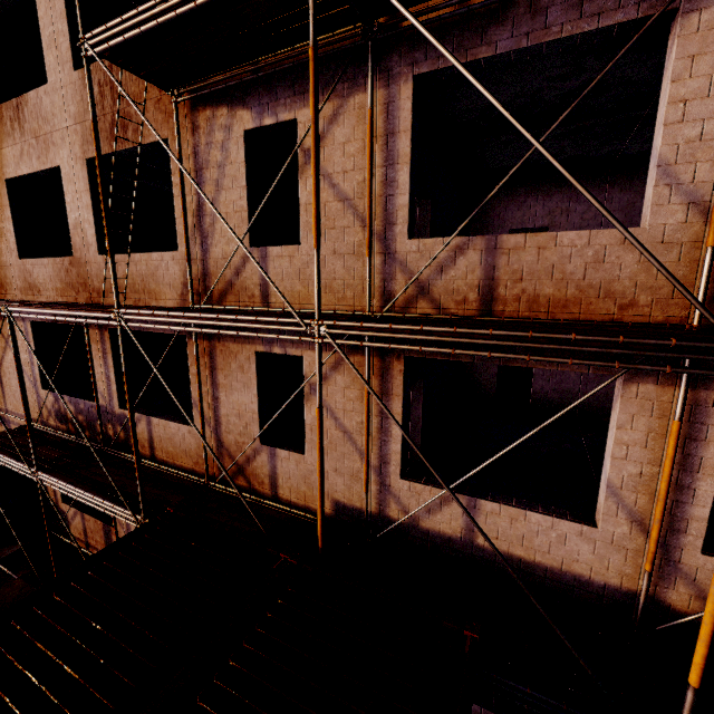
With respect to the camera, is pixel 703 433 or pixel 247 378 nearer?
pixel 703 433

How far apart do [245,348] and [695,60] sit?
7.42m

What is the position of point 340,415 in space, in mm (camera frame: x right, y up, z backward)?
(-296, -1073, -6543)

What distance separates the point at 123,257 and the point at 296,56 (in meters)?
5.93

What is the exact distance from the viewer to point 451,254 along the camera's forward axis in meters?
5.20

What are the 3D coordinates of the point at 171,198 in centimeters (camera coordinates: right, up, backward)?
(-744, 637, -1430)

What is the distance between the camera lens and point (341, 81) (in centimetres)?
546

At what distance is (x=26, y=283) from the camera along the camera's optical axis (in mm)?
10641

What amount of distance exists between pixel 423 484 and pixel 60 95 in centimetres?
1186

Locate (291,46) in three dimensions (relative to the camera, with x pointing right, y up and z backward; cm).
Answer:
(-98, 465, -534)

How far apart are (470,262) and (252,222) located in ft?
12.8

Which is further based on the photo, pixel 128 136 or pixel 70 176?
pixel 70 176

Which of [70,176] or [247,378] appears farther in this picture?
[70,176]

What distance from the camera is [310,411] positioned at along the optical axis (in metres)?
6.83

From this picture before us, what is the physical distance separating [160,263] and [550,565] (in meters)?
9.32

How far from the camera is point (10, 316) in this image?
7.67 metres

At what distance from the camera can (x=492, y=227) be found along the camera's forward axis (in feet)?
39.7

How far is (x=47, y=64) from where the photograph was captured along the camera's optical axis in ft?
27.7

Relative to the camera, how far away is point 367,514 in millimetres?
6387

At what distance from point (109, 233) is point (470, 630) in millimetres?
7477

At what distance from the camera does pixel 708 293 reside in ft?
13.3

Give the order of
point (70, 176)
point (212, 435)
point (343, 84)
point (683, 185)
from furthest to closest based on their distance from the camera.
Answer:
point (70, 176) → point (212, 435) → point (343, 84) → point (683, 185)

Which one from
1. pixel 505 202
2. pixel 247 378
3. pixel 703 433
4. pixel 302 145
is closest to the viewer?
pixel 703 433
